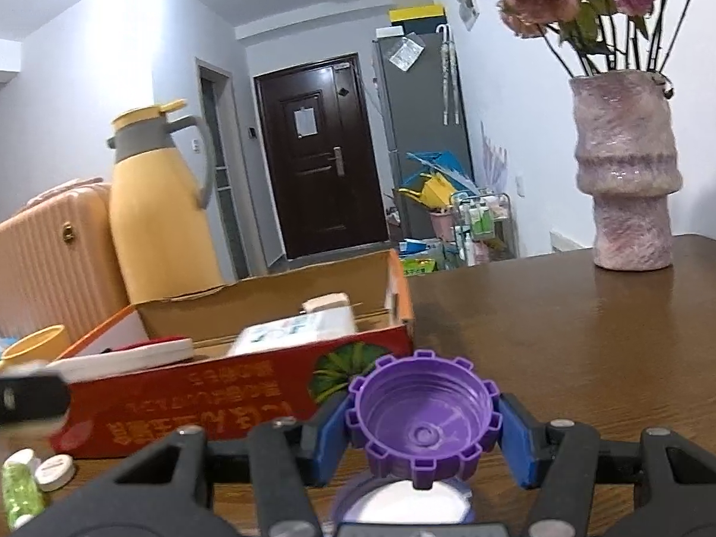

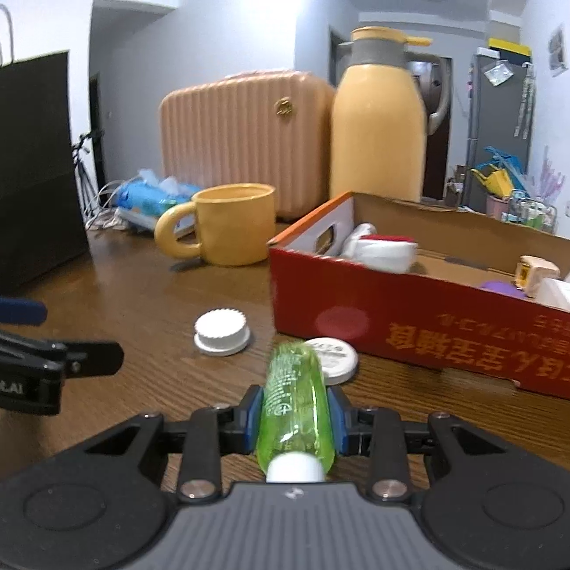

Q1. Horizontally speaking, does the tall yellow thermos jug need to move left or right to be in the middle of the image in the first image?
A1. right

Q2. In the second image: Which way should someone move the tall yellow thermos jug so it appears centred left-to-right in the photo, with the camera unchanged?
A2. left

